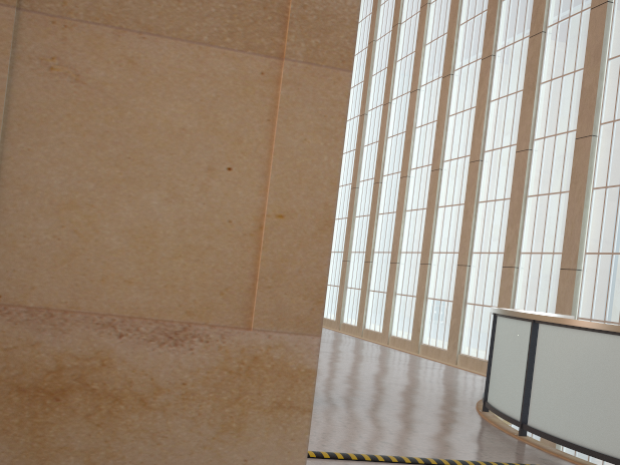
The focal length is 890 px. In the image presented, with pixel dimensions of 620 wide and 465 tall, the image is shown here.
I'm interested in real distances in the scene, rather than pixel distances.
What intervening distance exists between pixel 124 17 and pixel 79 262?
1.80 meters

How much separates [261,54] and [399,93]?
32049 mm

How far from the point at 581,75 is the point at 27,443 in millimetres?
20967

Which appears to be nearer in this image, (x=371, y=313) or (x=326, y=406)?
(x=326, y=406)

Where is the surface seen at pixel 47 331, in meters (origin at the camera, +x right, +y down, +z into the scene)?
(-1.86, 0.70, 6.31)

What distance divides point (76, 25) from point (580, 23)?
20.7m

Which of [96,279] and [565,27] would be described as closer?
[96,279]

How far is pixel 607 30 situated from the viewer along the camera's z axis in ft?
75.7

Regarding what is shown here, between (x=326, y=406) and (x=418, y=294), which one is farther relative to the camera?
(x=418, y=294)

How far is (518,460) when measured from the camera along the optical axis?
1055 centimetres

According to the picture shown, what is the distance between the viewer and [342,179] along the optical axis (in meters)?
44.9

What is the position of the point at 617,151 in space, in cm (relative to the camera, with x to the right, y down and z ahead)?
(764, -200, 2197)

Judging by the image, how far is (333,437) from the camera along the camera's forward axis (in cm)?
1072

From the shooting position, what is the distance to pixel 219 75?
6.70 m

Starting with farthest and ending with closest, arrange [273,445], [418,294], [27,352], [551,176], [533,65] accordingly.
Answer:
[418,294] > [533,65] > [551,176] > [273,445] > [27,352]

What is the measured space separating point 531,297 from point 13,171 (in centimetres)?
2066

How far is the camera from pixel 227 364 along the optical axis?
6640mm

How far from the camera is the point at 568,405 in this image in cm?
1129

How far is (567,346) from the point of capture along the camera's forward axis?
37.7 feet

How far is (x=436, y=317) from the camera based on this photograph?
103ft

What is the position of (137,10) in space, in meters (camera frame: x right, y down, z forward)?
(-1.24, -1.61, 6.56)

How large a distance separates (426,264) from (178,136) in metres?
26.4

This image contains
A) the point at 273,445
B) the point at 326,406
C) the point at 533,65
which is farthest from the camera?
the point at 533,65
